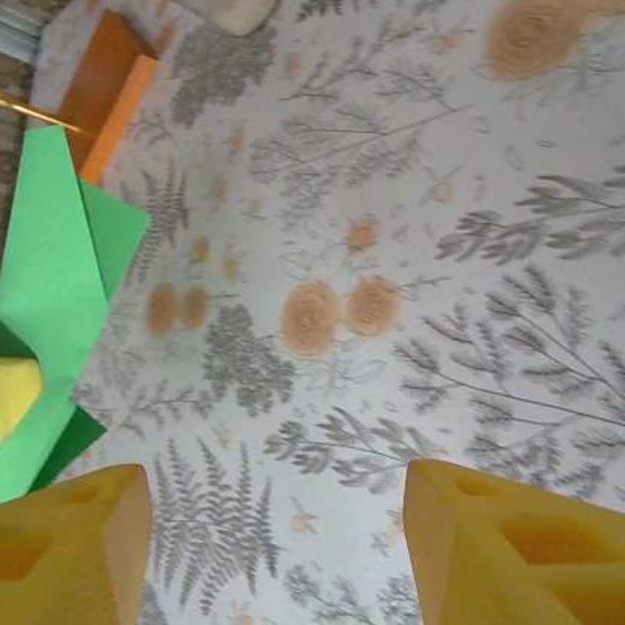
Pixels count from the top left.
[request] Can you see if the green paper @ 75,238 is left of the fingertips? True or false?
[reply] True.
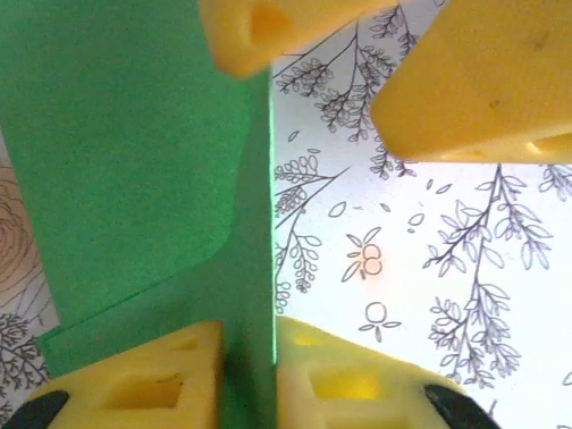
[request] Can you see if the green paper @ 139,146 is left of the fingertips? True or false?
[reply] True.
